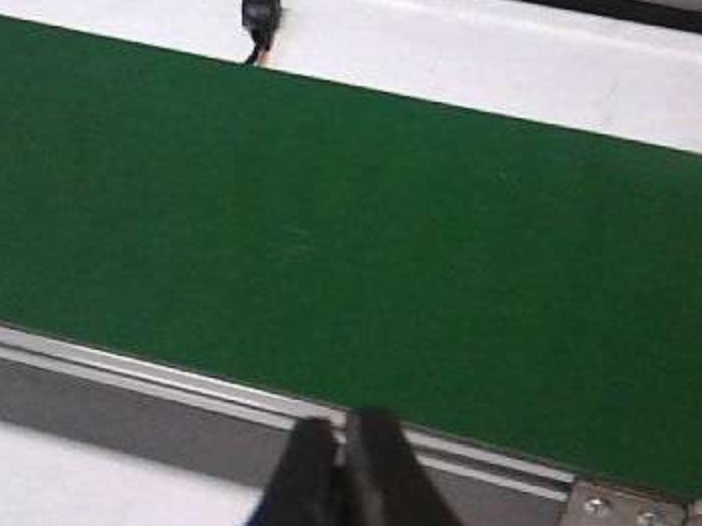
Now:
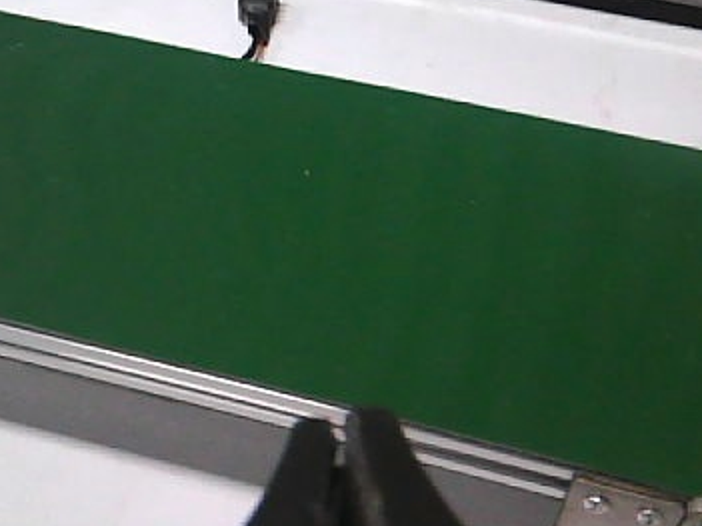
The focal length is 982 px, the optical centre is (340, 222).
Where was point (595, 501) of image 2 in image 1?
[596, 503]
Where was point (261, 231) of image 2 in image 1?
[263, 234]
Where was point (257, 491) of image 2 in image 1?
[257, 492]
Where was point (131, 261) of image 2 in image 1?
[134, 264]
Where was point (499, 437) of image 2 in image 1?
[500, 439]
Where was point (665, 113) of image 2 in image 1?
[666, 117]
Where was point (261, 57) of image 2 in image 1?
[263, 61]
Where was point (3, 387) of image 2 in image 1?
[7, 390]
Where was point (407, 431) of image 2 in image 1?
[408, 434]
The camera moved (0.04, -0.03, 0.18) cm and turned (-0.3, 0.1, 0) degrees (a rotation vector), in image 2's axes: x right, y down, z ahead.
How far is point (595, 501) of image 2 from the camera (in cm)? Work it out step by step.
In image 1: (596, 503)
Lens distortion: small
Corrected for the turn = (596, 503) rotated by (0.3, -0.1, 0) degrees = (594, 497)
Parallax in y = 497 − 501 = -4 px, too small to triangulate
Depth by eye ≈ 29.9 cm
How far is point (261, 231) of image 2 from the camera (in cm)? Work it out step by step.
In image 1: (263, 234)
Lens distortion: small
Corrected for the turn = (263, 234) rotated by (0.3, -0.1, 0) degrees = (261, 229)
Parallax in y = 229 − 231 = -2 px, too small to triangulate
Depth by eye ≈ 35.4 cm
